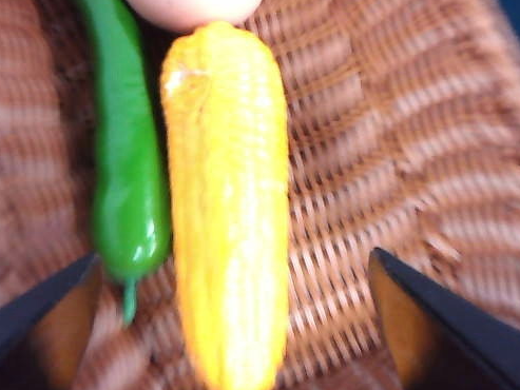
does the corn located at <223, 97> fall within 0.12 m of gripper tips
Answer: Yep
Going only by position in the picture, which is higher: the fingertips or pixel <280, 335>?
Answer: In the picture, the fingertips appear higher than pixel <280, 335>.
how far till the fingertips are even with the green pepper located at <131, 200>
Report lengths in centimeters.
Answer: The green pepper located at <131, 200>: 5.9 cm.
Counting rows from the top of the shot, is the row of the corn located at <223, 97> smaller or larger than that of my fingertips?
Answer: The row number is smaller for the corn located at <223, 97>.
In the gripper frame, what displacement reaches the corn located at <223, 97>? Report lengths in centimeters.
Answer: Go 0.6 cm left, 2.6 cm up and 6.8 cm forward.
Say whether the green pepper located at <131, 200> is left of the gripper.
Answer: Yep
